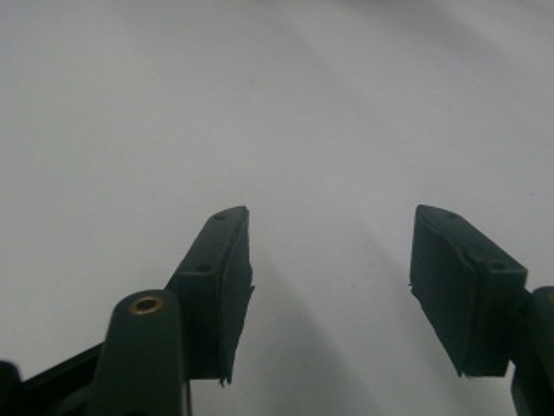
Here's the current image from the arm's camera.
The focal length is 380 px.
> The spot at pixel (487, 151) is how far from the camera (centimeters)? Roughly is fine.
~20 cm
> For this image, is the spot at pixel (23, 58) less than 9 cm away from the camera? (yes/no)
No
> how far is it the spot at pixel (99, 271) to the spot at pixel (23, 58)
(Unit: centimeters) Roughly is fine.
~15 cm
